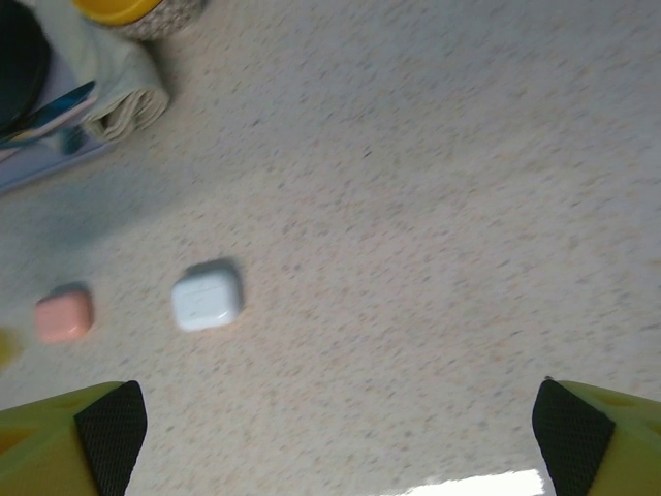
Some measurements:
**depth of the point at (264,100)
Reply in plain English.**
That's 338 millimeters.

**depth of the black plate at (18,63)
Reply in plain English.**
That's 423 millimeters.

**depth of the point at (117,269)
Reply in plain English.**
That's 375 millimeters.

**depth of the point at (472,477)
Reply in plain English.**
That's 264 millimeters.

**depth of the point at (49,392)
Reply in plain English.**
That's 391 millimeters.

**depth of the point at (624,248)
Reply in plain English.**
That's 247 millimeters.

